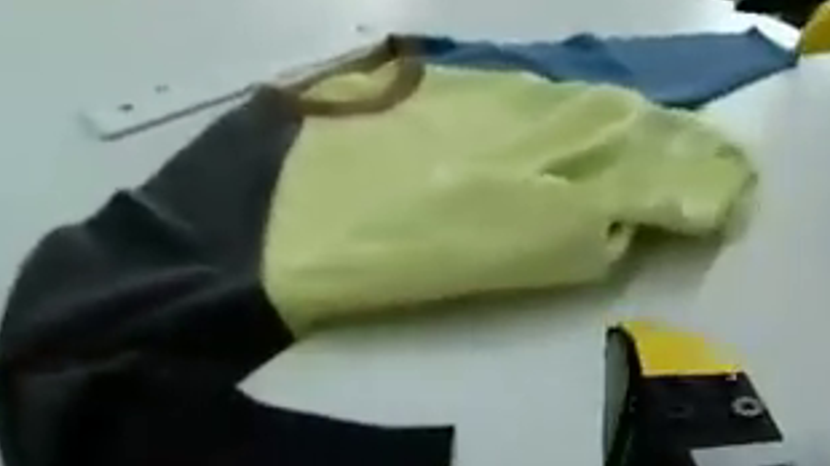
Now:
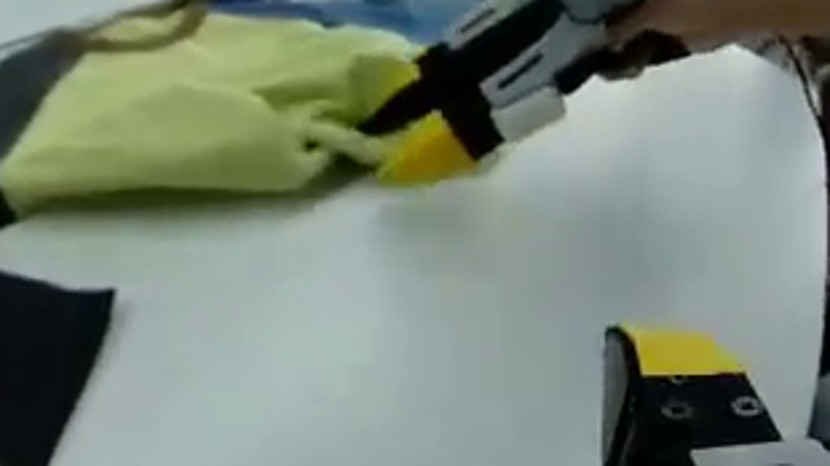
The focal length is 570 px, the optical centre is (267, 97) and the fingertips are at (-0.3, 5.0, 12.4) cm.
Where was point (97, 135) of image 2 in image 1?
[387, 235]
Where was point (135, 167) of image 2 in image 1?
[441, 272]
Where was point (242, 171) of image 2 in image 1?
[552, 268]
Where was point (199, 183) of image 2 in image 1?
[508, 284]
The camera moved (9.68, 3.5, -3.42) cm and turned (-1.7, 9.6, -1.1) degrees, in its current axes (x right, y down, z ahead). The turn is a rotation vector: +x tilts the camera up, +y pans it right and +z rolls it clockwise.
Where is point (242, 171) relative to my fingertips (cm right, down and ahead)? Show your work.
Match in image 1: (552, 268)
Lens distortion: too large to triangulate
Depth by eye ~ 27.2 cm
Right of the camera = (x - centre x) * depth / focal length = (242 - 267) * 27.2 / 570 = -1.2 cm
Down from the camera = (y - centre y) * depth / focal length = (171 - 97) * 27.2 / 570 = 3.5 cm
From the fingertips = (right, down, depth) - fingertips = (-1.2, 3.5, 27.2) - (-0.3, 5.0, 12.4) = (-0.9, -1.5, 14.8) cm
Between the fingers? no
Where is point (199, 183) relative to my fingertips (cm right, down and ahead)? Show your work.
Match in image 1: (508, 284)
Lens distortion: too large to triangulate
Depth by eye ~ 27.0 cm
Right of the camera = (x - centre x) * depth / focal length = (199 - 267) * 27.0 / 570 = -3.2 cm
Down from the camera = (y - centre y) * depth / focal length = (183 - 97) * 27.0 / 570 = 4.1 cm
From the fingertips = (right, down, depth) - fingertips = (-3.2, 4.1, 27.0) - (-0.3, 5.0, 12.4) = (-2.9, -0.9, 14.6) cm
Between the fingers? no
